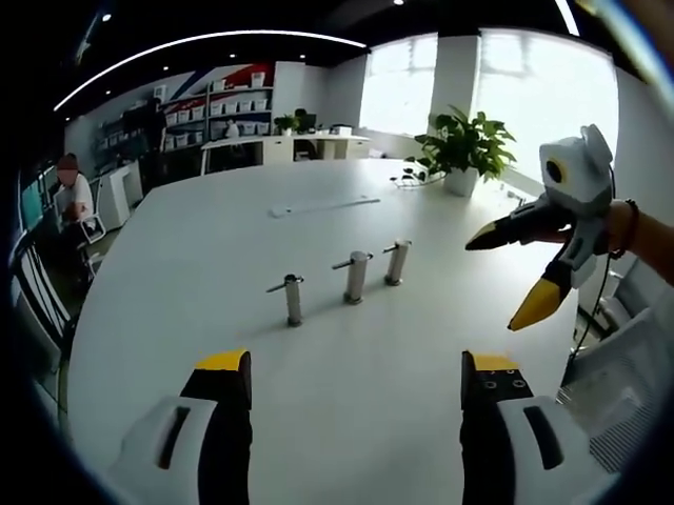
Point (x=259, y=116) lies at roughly 3.93 m from the camera.
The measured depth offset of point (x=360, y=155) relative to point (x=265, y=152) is 0.75 m.
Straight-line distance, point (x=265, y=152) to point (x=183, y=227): 2.49 m.
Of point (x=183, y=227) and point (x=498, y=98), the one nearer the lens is point (x=183, y=227).
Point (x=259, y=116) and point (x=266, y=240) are 5.06 m apart.
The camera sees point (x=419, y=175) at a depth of 0.71 m.
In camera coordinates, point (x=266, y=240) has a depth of 0.38 m.
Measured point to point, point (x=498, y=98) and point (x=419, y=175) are 2.26 m apart.
